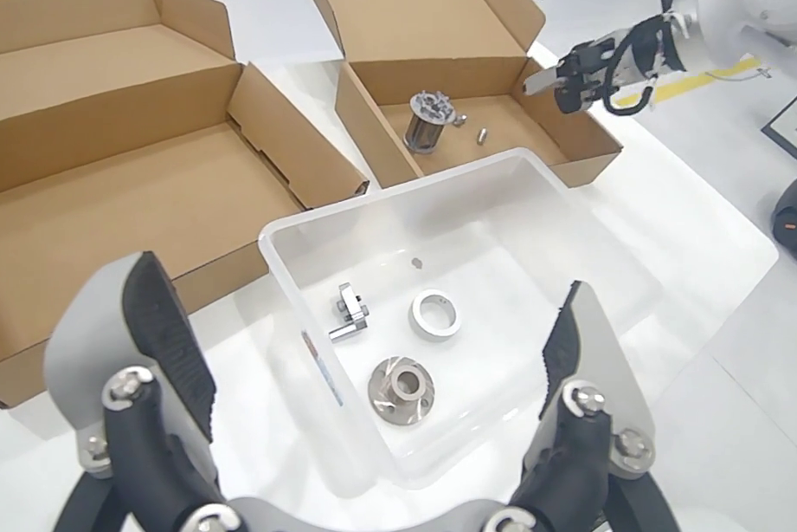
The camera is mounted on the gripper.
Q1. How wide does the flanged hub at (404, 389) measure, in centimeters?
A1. 5.8 centimeters.

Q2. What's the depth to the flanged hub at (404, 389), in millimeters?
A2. 348 millimeters.

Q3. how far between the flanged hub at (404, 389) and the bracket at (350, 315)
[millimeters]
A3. 78 millimeters.

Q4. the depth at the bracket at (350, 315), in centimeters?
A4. 36.9 centimeters.

